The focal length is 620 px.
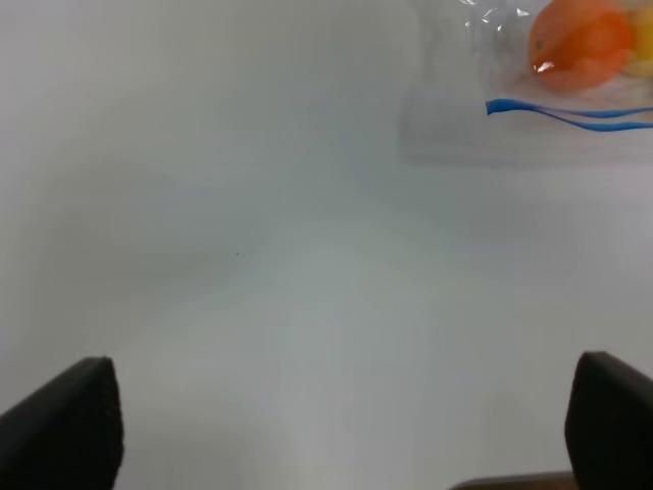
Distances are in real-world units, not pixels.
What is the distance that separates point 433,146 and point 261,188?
11.4 centimetres

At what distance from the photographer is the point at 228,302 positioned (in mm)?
361

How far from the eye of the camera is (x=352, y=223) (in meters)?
0.381

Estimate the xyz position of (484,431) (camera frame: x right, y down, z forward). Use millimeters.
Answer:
(87, 103, 341)

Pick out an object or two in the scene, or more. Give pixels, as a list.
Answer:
- bag (541, 77)

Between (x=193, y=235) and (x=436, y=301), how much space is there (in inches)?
5.91

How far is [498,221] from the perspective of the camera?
0.386 m

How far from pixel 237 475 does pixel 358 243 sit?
0.147 meters

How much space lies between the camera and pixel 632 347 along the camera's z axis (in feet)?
1.187

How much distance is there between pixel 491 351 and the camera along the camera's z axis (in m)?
0.358

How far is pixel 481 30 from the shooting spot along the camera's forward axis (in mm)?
434

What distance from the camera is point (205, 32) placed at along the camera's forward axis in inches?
16.73

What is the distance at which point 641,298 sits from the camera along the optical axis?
373mm

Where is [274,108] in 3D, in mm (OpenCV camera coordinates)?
(-33, -87, 407)

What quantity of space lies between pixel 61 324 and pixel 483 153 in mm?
275
